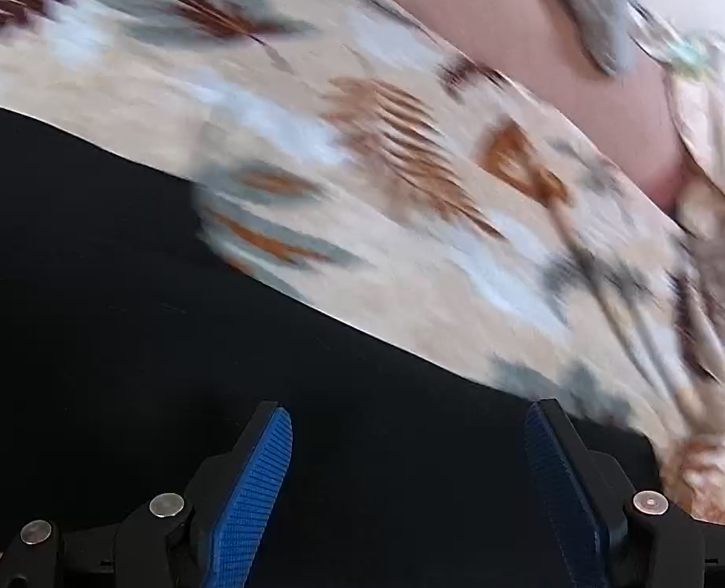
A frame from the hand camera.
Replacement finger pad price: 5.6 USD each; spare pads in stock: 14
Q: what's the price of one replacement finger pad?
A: One replacement finger pad costs 5.6 USD.
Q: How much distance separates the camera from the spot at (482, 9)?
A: In this image, the depth of the spot at (482, 9) is roughly 20.3 inches.
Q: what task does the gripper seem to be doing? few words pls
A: Possibly handling fabric
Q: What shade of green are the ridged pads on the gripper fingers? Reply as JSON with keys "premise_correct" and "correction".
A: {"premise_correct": false, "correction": "The ridged pads are blue, not green."}
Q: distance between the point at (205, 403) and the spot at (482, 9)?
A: Taking depth into account, the point at (205, 403) and the spot at (482, 9) are 22.0 inches apart.
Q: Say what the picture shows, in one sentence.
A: An open two-finger gripper is over a plain black surface, with a beige leaf-print cloth beyond it and a pinkish area at the top right.
